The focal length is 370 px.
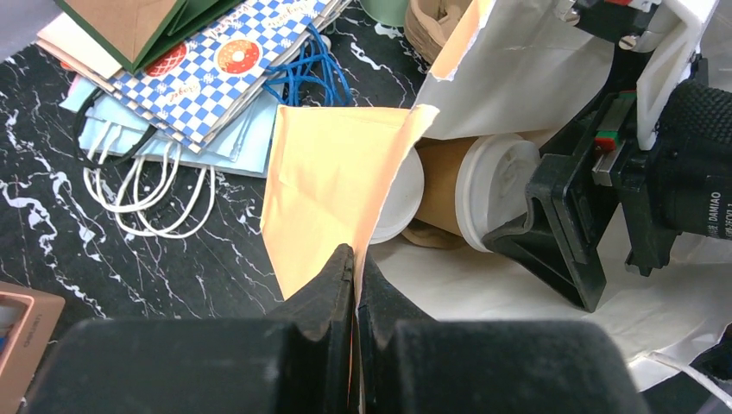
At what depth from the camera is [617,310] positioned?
0.20 m

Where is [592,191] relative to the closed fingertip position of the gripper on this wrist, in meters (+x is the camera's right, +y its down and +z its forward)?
(0.100, -0.025, 0.005)

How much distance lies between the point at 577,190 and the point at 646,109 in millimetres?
36

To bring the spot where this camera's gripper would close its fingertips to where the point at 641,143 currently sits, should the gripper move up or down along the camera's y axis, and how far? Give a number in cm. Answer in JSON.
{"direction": "up", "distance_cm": 4.4}

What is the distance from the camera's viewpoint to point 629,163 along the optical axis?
144 millimetres

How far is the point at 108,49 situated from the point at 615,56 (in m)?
0.46

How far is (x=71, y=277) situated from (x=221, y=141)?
8.74 inches

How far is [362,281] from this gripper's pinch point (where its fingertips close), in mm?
43

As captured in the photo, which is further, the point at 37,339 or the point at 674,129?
the point at 37,339

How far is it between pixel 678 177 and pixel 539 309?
11.5 cm

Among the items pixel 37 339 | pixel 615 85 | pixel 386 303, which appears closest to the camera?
pixel 386 303

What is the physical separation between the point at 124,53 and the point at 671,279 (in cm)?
49.7

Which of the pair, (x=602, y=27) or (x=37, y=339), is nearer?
(x=602, y=27)

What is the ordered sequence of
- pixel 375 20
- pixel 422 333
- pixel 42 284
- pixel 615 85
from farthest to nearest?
pixel 375 20 → pixel 42 284 → pixel 615 85 → pixel 422 333

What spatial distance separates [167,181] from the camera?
0.41m

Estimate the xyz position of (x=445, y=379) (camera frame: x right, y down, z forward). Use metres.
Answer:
(0.007, 0.014, 0.030)

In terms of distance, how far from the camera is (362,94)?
0.47m

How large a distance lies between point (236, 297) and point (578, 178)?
0.35 meters

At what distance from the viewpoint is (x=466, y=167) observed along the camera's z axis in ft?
0.83

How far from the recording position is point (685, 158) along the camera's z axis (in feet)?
0.48

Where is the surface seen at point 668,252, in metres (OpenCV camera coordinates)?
(0.148, 0.020, 0.176)

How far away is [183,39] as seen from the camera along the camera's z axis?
0.40m

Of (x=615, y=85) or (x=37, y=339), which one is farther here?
(x=37, y=339)

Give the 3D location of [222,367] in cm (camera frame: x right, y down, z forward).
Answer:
(-1.1, 1.3, 3.1)

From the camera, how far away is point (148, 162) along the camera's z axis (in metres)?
0.43

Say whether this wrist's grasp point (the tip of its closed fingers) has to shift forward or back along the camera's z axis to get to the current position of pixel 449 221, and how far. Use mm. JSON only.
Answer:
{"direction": "forward", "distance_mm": 129}

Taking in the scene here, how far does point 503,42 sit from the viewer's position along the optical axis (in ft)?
0.60
